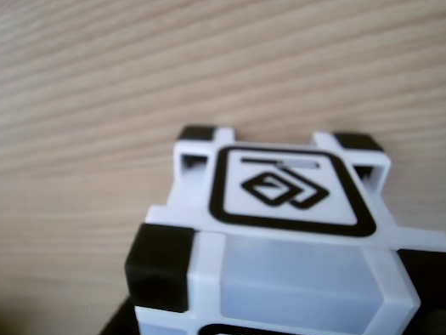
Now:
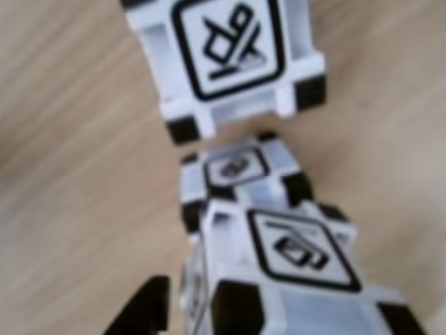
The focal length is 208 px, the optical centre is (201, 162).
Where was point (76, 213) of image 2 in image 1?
out of view
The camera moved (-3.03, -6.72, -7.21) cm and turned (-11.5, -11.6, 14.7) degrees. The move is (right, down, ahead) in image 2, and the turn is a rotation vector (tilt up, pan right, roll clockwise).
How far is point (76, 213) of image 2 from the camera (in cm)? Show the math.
In image 1: out of view, so can't triangulate
Depth by eye ≈ 14.3 cm
